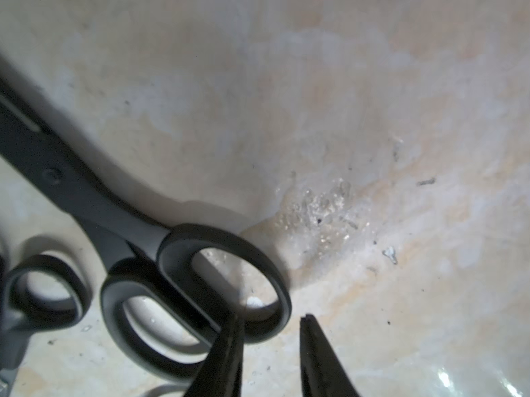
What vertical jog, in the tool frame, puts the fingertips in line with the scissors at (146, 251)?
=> Up by 33 mm
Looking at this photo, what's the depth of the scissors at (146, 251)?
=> 87 mm
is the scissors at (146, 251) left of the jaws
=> Yes
